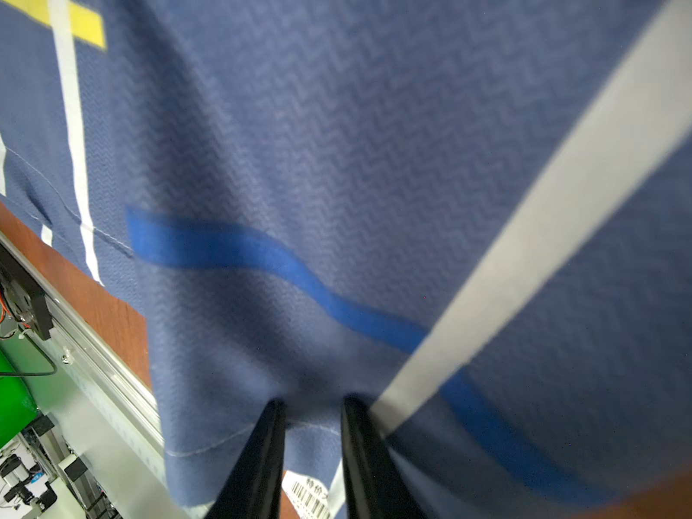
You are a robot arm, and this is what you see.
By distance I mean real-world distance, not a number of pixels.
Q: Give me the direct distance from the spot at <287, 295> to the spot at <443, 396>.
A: 4.7 cm
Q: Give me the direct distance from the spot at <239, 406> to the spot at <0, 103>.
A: 16.2 cm
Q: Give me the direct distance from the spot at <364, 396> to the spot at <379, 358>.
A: 1.7 cm
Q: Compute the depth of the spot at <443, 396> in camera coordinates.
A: 7.5 cm
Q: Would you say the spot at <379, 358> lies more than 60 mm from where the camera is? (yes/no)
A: Yes
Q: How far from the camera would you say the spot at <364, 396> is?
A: 8.8 cm
